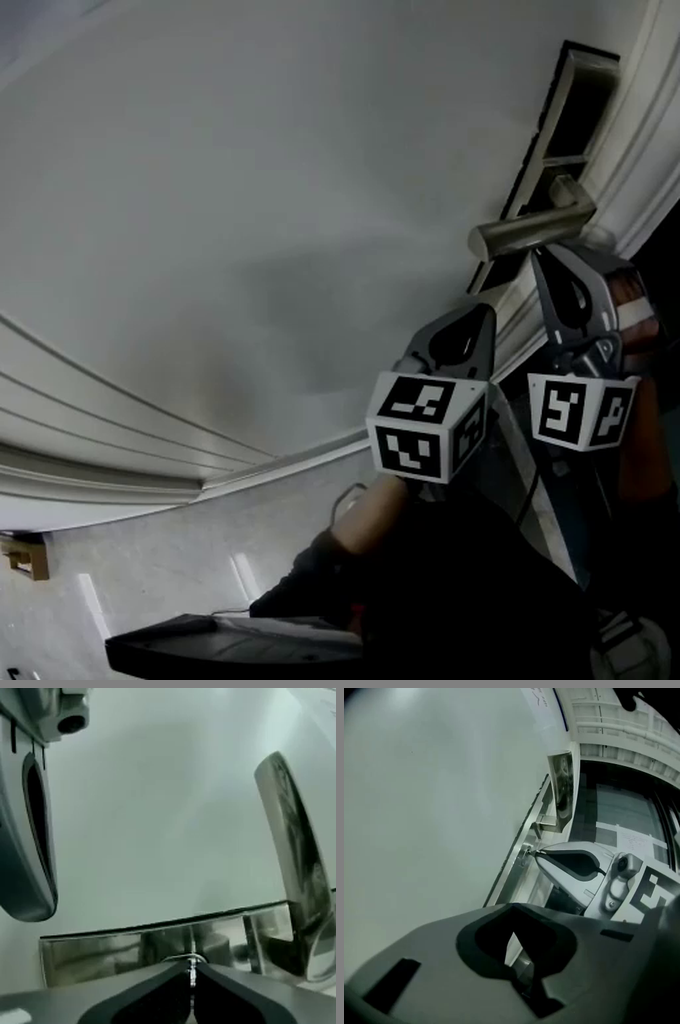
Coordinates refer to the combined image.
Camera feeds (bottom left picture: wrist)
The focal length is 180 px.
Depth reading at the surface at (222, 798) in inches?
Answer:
Roughly 6.8 in.
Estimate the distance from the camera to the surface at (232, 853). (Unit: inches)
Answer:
About 6.1 in.
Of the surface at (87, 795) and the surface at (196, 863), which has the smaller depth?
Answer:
The surface at (196, 863).
